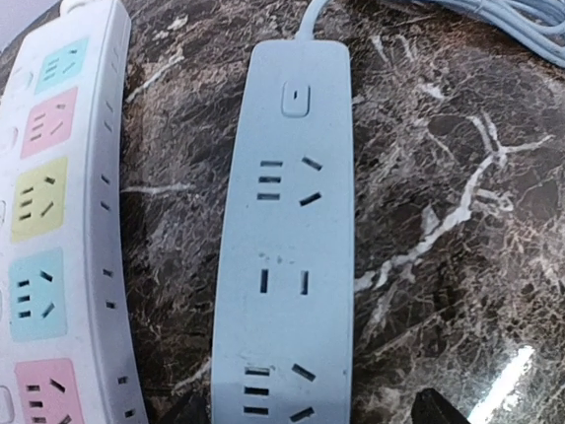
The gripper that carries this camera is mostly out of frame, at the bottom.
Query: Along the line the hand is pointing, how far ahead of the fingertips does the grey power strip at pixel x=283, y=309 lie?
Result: Close to 2.1 cm.
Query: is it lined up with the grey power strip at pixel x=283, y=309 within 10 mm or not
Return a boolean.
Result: False
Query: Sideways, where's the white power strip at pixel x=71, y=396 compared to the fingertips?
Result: Probably 8.6 cm left.
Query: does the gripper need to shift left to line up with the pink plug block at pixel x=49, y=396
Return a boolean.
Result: True
